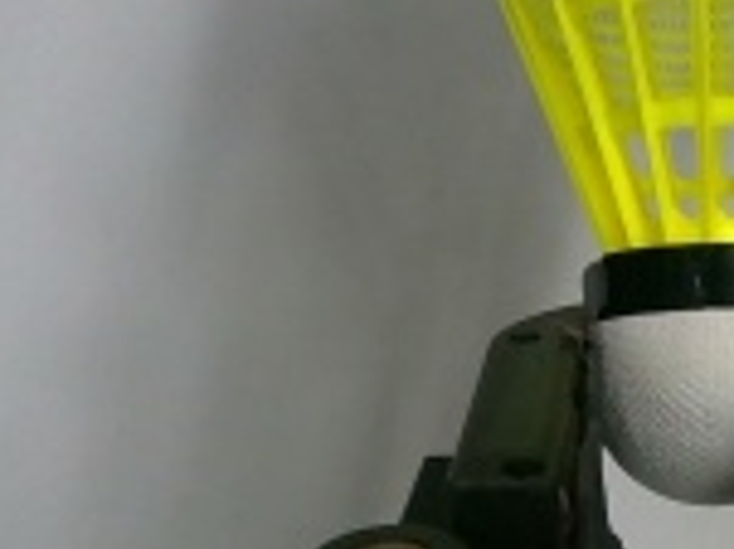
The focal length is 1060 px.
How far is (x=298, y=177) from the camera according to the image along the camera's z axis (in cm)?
23.5

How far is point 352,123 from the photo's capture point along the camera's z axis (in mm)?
236

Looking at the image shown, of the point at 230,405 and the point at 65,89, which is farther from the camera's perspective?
the point at 65,89

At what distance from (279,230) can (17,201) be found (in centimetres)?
5.4

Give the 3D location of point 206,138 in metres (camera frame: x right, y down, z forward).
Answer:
(-0.032, -0.028, 0.240)

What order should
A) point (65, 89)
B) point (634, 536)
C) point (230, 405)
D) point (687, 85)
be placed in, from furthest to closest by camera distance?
1. point (65, 89)
2. point (230, 405)
3. point (634, 536)
4. point (687, 85)

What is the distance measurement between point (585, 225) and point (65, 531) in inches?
4.79

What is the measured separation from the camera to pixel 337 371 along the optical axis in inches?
8.81

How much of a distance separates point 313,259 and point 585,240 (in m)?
0.057

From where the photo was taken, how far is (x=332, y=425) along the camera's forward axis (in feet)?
0.726

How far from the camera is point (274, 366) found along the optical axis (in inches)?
8.91

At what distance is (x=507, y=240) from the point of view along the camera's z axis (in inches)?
8.83

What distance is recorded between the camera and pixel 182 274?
234 millimetres

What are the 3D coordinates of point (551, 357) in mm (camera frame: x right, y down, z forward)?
(17, 7, 95)

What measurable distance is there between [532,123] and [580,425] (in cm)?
15.1

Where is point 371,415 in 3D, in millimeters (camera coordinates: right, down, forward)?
(1, 29, 221)

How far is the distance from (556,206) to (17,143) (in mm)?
114

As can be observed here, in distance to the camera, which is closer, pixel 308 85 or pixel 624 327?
pixel 624 327

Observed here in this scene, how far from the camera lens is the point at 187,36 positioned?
24.6cm

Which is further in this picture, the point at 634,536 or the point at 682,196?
the point at 634,536

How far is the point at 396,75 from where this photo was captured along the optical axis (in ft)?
0.777

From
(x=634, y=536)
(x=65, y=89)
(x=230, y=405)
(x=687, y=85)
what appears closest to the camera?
(x=687, y=85)
